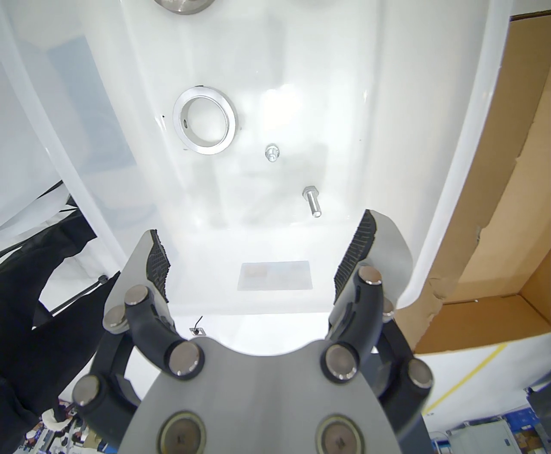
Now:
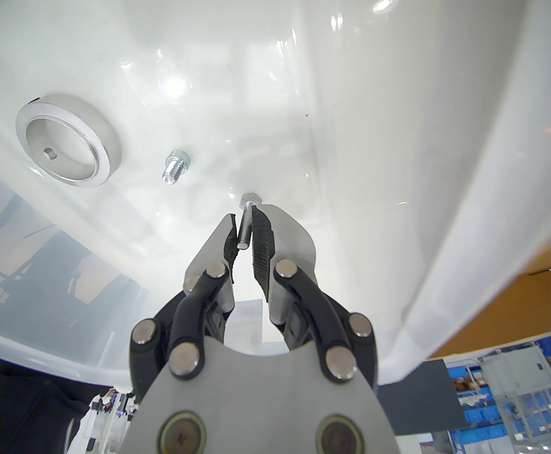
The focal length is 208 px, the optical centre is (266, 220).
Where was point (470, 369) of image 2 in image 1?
[438, 443]
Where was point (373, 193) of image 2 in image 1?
[397, 201]
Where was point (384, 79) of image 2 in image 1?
[417, 128]
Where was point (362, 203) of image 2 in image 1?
[389, 208]
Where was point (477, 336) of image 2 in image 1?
[464, 339]
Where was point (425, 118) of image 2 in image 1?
[436, 154]
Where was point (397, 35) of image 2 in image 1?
[428, 107]
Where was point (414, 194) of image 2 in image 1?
[423, 206]
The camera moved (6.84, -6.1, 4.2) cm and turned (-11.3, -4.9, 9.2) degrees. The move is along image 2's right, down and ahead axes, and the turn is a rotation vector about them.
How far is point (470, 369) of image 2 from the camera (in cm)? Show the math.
Same point in image 1: (438, 443)
Lens distortion: too large to triangulate
Depth ~ 405.4 cm
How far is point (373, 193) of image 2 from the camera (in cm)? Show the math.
Same point in image 1: (397, 201)
Lens distortion: too large to triangulate
Depth ~ 13.8 cm
